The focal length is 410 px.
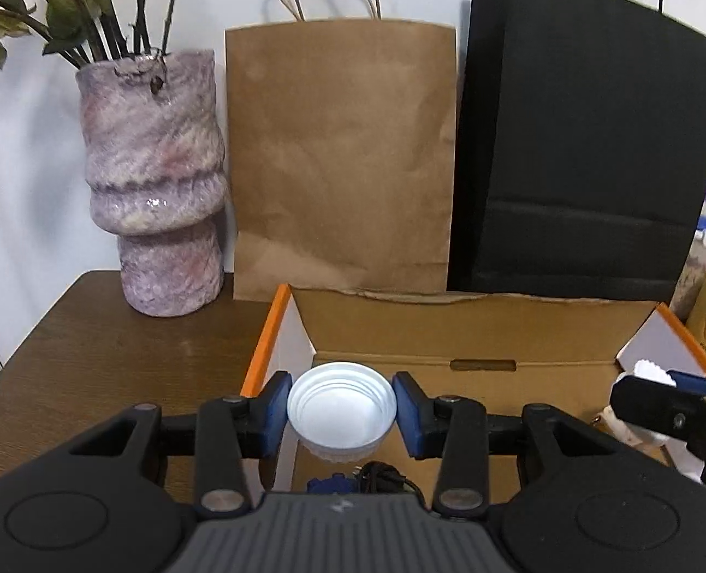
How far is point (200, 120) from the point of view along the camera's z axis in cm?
29.3

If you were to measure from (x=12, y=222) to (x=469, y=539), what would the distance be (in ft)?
2.084

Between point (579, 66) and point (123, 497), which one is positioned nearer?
point (123, 497)

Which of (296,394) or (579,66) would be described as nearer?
(296,394)

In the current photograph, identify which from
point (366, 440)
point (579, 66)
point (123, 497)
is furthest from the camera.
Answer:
point (579, 66)

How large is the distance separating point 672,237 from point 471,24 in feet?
0.932

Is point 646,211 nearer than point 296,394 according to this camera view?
No

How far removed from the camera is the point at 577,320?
0.985ft

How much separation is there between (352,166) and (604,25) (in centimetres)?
25.2

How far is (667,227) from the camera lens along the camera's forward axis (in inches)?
12.17

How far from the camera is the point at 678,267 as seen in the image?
331 mm

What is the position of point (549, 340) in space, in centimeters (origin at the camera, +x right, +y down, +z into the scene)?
(16.5, 4.6, 31.2)

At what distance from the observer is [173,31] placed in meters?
0.322

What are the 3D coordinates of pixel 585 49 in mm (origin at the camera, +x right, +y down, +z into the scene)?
(183, -184, 240)

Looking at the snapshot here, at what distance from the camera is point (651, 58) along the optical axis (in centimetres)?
23.4

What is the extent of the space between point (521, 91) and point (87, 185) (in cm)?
46.7

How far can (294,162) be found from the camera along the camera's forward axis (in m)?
0.341

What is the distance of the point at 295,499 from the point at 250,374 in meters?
0.156

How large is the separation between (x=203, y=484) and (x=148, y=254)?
1.028 ft

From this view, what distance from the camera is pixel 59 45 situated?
21.7 centimetres

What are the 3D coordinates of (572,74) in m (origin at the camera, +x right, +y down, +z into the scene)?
(0.171, -0.163, 0.252)

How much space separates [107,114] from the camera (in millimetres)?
248

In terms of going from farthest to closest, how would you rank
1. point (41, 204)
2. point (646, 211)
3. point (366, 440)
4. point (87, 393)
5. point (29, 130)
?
point (41, 204) → point (29, 130) → point (646, 211) → point (87, 393) → point (366, 440)
